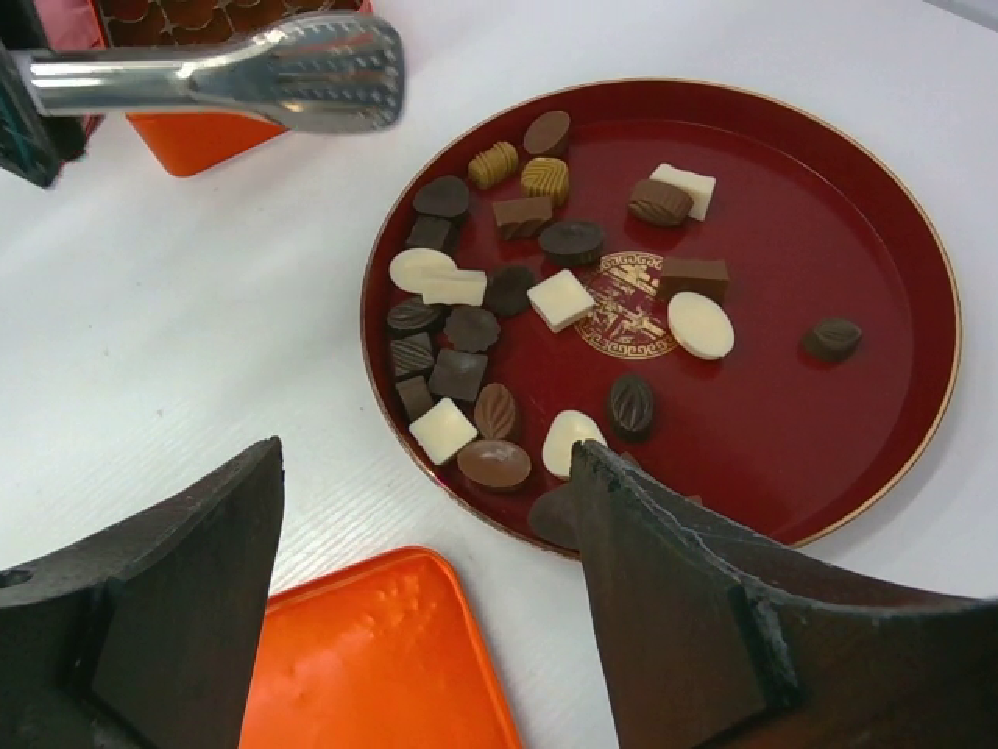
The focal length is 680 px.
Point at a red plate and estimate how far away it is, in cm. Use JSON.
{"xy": [791, 436], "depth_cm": 33.0}
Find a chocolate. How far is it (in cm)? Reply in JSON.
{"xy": [569, 241], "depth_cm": 38.3}
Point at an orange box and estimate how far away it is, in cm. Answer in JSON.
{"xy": [203, 139], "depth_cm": 46.9}
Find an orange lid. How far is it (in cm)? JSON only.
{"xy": [373, 678], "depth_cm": 31.5}
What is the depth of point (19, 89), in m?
0.254
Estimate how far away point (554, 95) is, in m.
0.424
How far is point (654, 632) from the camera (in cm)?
9.3
